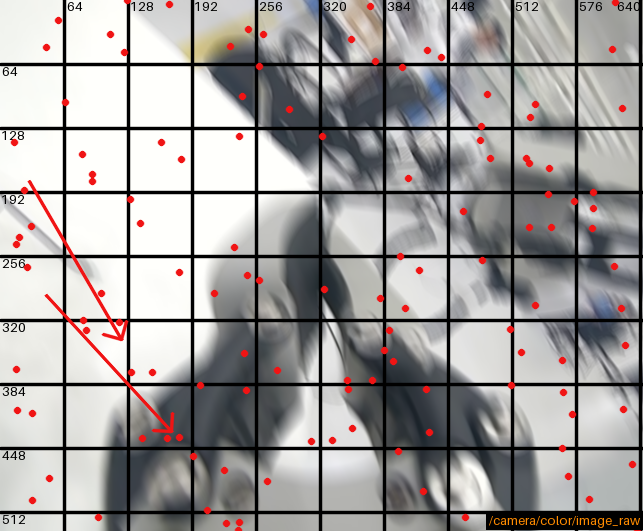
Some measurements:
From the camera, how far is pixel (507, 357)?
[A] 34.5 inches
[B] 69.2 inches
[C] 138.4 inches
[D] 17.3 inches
[C]

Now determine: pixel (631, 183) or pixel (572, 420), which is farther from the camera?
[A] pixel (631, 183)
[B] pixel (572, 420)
[B]

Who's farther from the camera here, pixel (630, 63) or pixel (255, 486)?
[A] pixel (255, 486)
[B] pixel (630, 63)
[B]

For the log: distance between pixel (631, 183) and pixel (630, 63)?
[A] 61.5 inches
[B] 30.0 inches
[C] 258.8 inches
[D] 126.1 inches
[C]

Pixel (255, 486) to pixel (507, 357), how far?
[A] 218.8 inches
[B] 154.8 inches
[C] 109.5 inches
[B]

